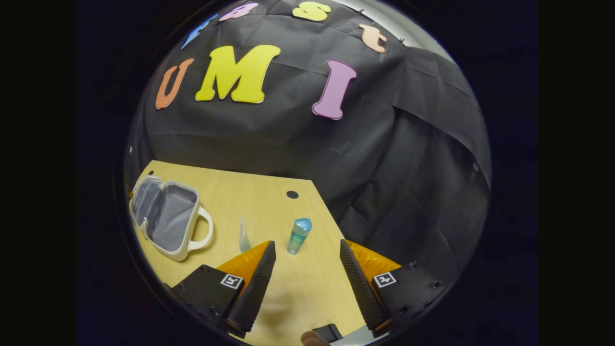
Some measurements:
Could you check which is nearer to the camera, the surface at <325, 189> or the surface at <256, 172>?
Answer:
the surface at <256, 172>
depth of the surface at <220, 152>
Round it.
Answer:
64 cm
Estimate the distance between the camera and the surface at <340, 127>. Round it.
Answer:
71 cm
Report the point-to-point distance between the surface at <256, 172> and the surface at <340, 127>. Round it.
Answer:
48 cm
